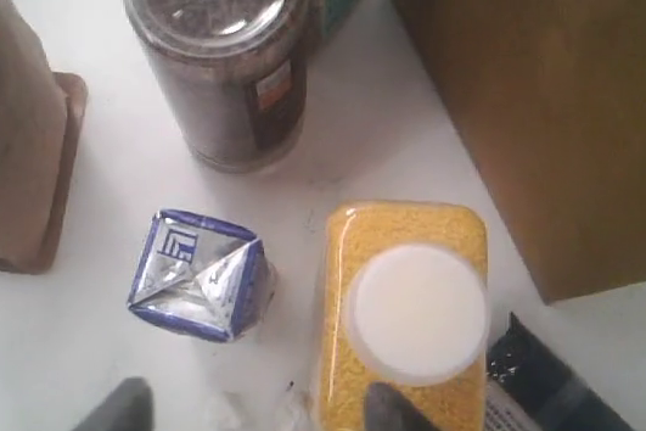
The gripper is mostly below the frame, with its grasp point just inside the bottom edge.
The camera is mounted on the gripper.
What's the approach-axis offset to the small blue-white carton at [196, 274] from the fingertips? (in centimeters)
11.5 centimeters
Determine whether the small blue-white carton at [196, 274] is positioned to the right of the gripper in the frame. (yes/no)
no
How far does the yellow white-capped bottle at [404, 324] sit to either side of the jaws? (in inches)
right 1.6 inches
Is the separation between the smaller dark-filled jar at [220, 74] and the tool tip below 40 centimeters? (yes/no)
yes
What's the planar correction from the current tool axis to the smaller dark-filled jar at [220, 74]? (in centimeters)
left 1.2 centimeters and up 6.0 centimeters
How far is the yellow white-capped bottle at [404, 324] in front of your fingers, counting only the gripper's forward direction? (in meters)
0.046 meters
